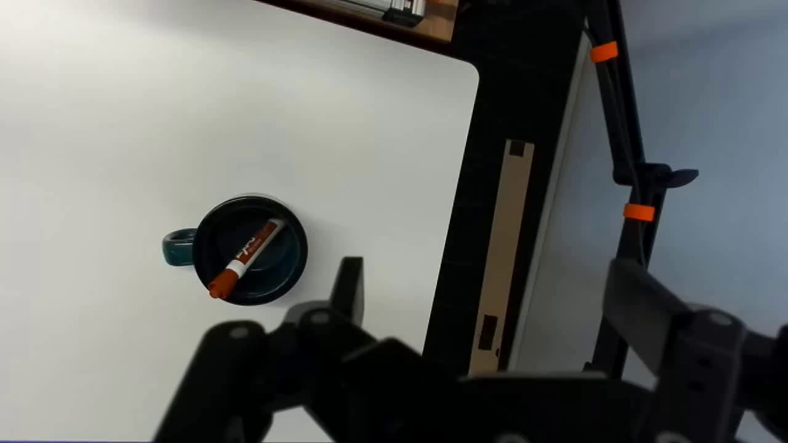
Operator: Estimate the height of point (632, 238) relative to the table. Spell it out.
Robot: Eighteen centimetres.
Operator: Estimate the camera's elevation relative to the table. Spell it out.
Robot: Fifty-three centimetres.
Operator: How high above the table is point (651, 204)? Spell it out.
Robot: Nineteen centimetres.
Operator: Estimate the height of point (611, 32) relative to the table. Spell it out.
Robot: Sixteen centimetres.
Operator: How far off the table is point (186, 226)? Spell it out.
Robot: Zero centimetres.
